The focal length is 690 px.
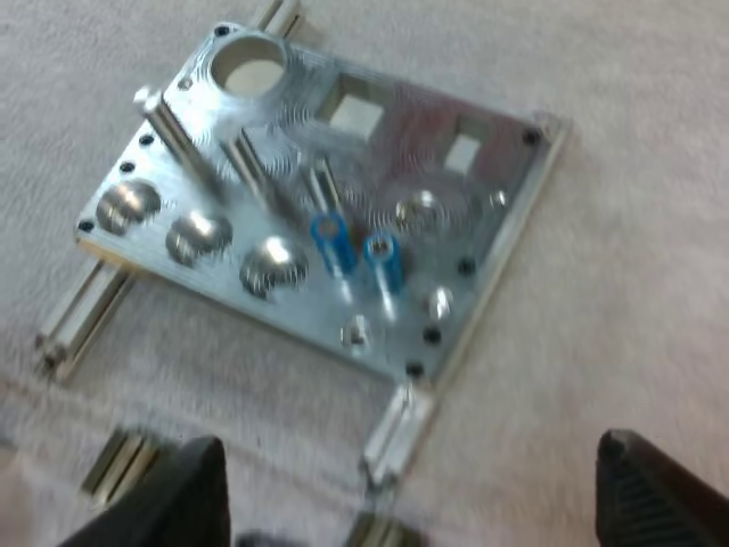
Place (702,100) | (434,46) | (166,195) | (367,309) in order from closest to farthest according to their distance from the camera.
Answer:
(367,309)
(166,195)
(702,100)
(434,46)

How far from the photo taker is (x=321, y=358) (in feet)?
1.447

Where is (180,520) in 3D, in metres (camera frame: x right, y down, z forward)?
(-0.025, 0.030, 0.089)

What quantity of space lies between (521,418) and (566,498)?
0.050 meters

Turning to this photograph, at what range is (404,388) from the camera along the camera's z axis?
392 mm

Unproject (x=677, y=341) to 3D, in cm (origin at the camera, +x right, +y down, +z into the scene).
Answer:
(18.4, 3.4, 42.3)

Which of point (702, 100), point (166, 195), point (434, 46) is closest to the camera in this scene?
point (166, 195)

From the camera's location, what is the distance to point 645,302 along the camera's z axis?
0.434 metres

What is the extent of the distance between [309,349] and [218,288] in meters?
0.073

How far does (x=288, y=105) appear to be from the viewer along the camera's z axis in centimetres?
45.0

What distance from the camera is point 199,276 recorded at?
414 mm

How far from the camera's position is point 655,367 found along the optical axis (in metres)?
0.419

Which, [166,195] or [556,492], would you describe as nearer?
[556,492]

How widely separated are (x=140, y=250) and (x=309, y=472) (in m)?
0.168

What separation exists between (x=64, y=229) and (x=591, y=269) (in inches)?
14.30

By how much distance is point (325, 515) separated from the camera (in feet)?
1.331

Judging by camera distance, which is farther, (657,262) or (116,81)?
(116,81)

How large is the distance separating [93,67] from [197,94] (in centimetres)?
14.8

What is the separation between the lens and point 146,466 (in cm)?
39.4

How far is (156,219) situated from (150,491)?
0.362 m

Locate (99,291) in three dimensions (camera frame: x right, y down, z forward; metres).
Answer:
(-0.176, 0.004, 0.449)

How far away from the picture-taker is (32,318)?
472 millimetres

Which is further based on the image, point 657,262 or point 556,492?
point 657,262
